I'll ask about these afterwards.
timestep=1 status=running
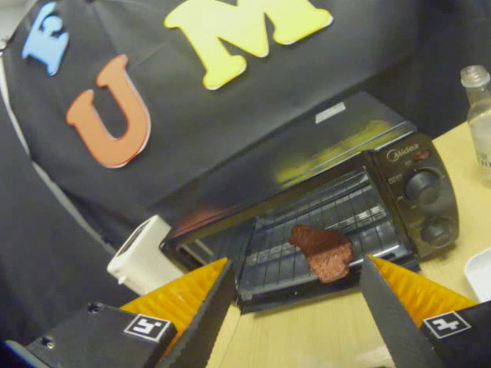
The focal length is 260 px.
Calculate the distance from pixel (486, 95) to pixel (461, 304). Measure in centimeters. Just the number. 30.2
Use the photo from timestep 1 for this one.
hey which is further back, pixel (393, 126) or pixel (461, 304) pixel (393, 126)
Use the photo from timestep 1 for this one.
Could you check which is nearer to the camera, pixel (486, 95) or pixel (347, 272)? pixel (486, 95)
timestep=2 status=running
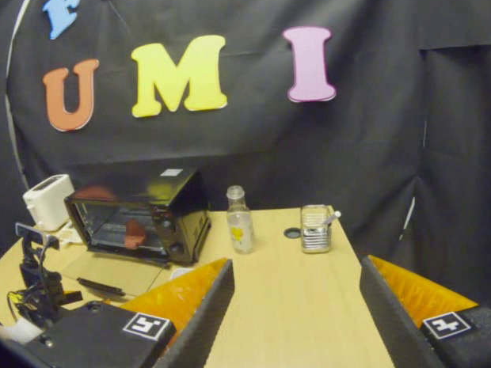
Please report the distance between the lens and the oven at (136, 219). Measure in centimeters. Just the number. 62.9
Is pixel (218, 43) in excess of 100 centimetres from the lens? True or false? false
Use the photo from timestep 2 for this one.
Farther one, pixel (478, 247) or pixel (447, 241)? pixel (447, 241)
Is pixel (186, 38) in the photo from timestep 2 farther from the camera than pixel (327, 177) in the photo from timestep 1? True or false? true
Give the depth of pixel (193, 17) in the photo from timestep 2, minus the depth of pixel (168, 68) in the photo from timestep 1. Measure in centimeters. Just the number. 12.1
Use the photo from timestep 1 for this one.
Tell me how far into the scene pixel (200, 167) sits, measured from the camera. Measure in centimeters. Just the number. 68.4
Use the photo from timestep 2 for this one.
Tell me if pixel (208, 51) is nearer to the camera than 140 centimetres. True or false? true
